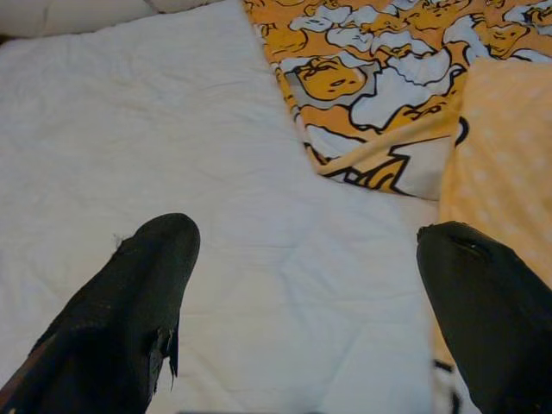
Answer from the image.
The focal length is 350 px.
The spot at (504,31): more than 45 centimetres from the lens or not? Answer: yes
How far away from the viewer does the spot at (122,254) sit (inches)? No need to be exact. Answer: Its depth is about 3 inches.
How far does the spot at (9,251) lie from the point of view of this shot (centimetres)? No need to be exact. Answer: Looks like 39 centimetres.
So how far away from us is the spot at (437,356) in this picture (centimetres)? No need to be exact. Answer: Close to 27 centimetres.
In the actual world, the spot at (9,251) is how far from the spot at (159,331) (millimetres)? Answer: Estimated: 414 millimetres.
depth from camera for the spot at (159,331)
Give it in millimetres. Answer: The camera is 74 millimetres from the spot at (159,331).
